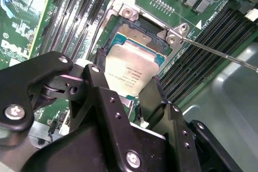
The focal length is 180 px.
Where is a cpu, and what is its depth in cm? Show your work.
Position in the image: (133, 70)
Edges: (106, 56), (150, 79)
Apparent span = √((150 - 106)² + (79 - 56)²) = 50 px
Real span ≈ 4.2 cm
Distance = focal length × real span / apparent span = 180 × 4.2 / 50 = 15.1 cm
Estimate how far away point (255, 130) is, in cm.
13.4
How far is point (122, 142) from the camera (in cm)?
6.6
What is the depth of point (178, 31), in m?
0.159
